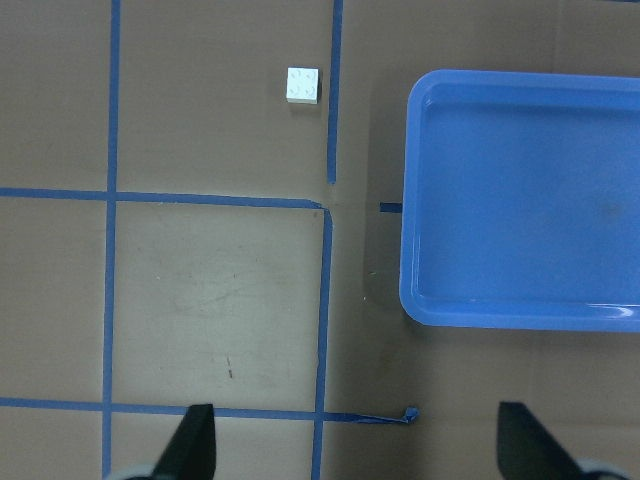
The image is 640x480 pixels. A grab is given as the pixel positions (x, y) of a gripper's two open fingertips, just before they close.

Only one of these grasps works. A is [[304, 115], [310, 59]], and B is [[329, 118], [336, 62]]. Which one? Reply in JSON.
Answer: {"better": "A", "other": "misses"}

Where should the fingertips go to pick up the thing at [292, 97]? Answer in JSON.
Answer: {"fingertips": [[279, 86], [327, 88]]}

